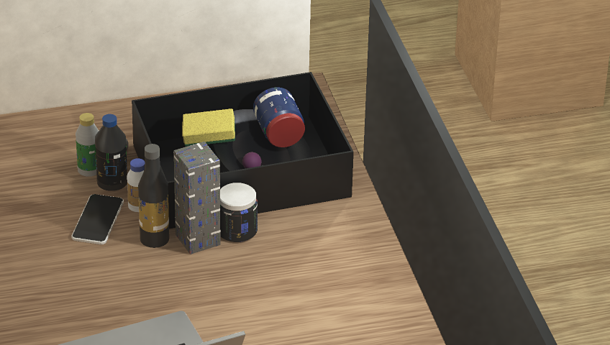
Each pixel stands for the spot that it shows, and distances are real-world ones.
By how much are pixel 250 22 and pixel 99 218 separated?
73.7cm

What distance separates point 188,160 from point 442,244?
1.962 feet

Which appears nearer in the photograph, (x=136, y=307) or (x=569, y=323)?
(x=136, y=307)

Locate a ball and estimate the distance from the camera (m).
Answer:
[251, 160], 4.636 m

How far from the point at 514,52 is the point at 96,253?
1.904 meters

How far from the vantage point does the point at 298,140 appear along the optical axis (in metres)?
4.714

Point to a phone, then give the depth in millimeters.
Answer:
(97, 219), 4592 millimeters

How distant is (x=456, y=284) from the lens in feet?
15.067

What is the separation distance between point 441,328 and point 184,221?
64.2 centimetres

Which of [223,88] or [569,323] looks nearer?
[223,88]

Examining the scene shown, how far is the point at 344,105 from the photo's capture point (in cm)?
624.5

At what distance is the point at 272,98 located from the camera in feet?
15.453

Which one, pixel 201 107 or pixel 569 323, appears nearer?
pixel 201 107

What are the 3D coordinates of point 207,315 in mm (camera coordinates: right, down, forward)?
(-192, 281, 4373)

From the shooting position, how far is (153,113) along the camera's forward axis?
477.0 cm

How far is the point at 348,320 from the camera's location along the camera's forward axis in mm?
4369

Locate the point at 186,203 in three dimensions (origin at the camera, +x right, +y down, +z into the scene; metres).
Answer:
(-0.237, 0.063, 4.454)

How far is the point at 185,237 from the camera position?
177.88 inches

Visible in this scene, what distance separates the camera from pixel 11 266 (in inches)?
176.41
